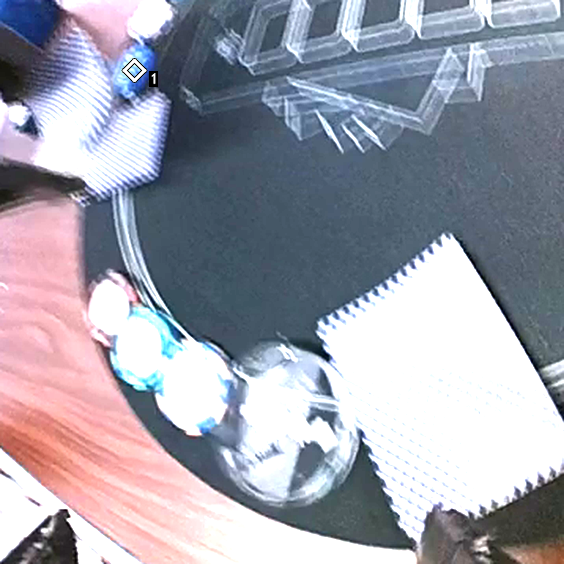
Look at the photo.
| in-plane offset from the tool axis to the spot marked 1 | Left: 85 mm, up: 65 mm. |
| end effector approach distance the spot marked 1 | 341 mm. |
